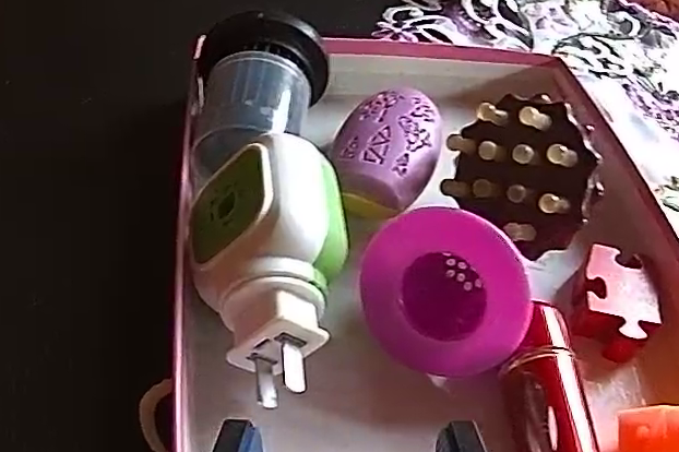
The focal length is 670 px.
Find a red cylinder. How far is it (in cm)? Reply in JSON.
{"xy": [555, 427], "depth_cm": 19.1}
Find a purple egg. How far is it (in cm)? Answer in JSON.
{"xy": [391, 154], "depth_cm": 25.8}
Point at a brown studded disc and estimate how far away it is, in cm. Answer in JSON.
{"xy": [522, 176], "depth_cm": 24.7}
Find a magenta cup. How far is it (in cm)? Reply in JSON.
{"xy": [445, 290], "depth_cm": 21.5}
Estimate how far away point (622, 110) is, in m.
0.354
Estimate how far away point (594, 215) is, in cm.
28.8
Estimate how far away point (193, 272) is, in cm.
21.0
